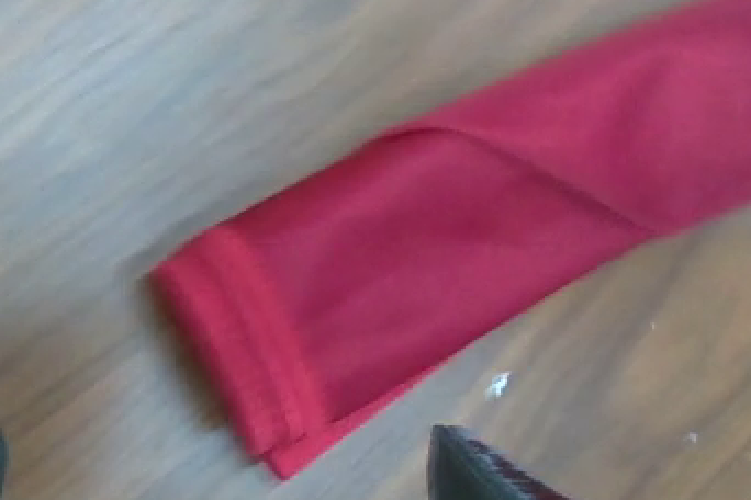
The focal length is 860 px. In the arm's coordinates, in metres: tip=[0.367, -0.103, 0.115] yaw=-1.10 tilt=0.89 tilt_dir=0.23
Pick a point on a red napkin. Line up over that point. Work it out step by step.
Red napkin: at (317, 301)
Going straight down, the gripper lands at: (123, 391)
Error right in the image ≈ 0.048 m
Error up in the image ≈ 0.026 m
Image right, in the arm's axes = (cos(yaw), sin(yaw)) = (cos(-1.10), sin(-1.10)) = (0.454, -0.891)
Image up, in the arm's axes = (-sin(yaw), cos(yaw)) = (0.891, 0.454)
Move = error right * image right + error up * image up = 0.048 * (0.454, -0.891) + 0.026 * (0.891, 0.454) = (0.045, -0.031) m
Target = tip + move = (0.367, -0.103) + (0.045, -0.031) = (0.412, -0.134) m
Length of the move = sqrt(0.045^2 + (-0.031)^2) = 0.055 m
Already lined up (within 0.02 m)? 0.055 >= 0.02, so no
